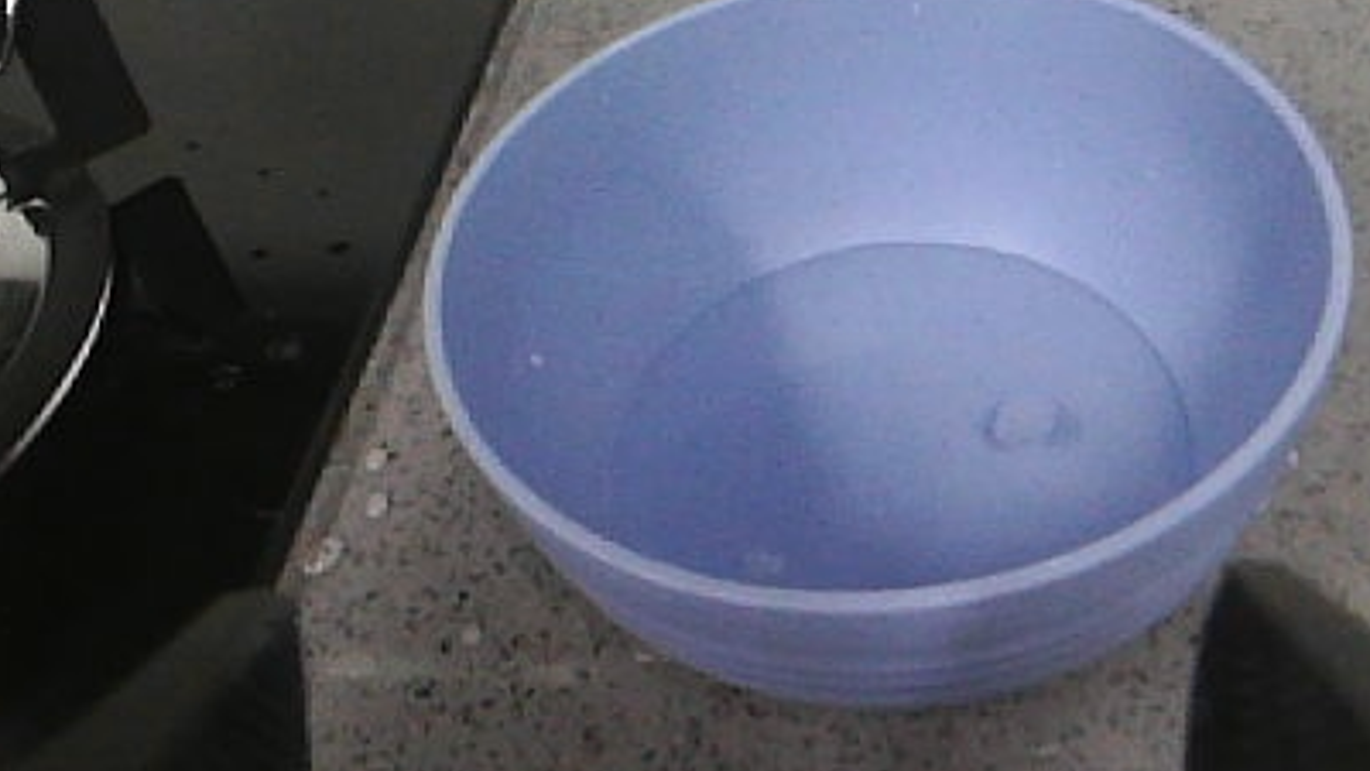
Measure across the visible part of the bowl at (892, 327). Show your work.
Real span ~ 13.8 cm
Opposite edges: (426, 335), (1337, 335)
Span in pixels = 1337 - 426 = 911 px
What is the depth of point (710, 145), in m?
0.331
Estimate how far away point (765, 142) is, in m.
0.335
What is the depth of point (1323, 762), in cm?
9.3
